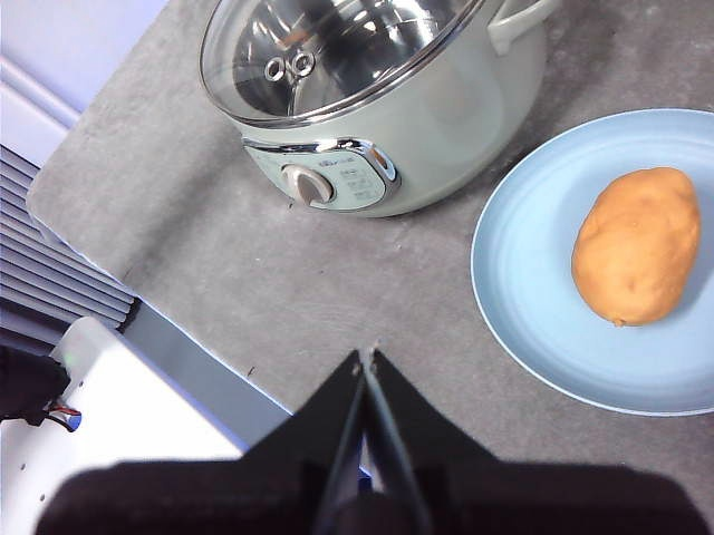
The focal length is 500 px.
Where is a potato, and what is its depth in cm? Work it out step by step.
Pixel: (638, 236)
Endpoints: (608, 319), (667, 167)
Apparent span = √((667 - 608)² + (319 - 167)²) = 163 px
Physical span ≈ 9.2 cm
Depth = focal length · physical span / apparent span = 500 · 9.2 / 163 = 28.2 cm
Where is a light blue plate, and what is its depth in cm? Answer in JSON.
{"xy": [653, 370], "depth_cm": 28.8}
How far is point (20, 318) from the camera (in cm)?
140.5
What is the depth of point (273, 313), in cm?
43.5
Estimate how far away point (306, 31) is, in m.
0.444
